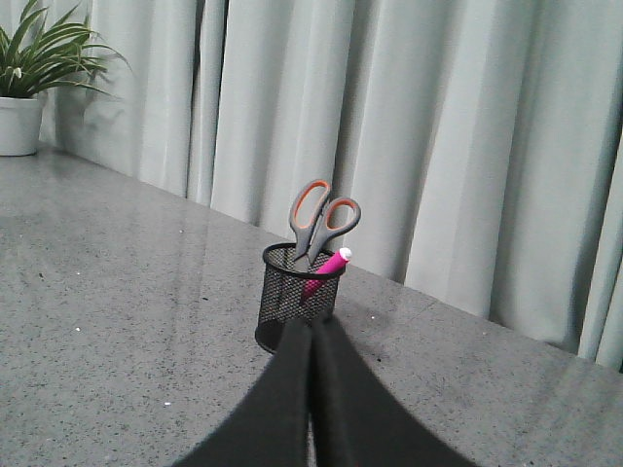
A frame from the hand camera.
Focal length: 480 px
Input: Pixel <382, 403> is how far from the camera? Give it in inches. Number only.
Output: 3.0
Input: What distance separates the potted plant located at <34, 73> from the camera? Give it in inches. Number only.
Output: 42.3
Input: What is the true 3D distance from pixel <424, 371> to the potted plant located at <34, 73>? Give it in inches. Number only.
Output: 41.6
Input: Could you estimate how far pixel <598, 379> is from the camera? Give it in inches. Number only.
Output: 21.8
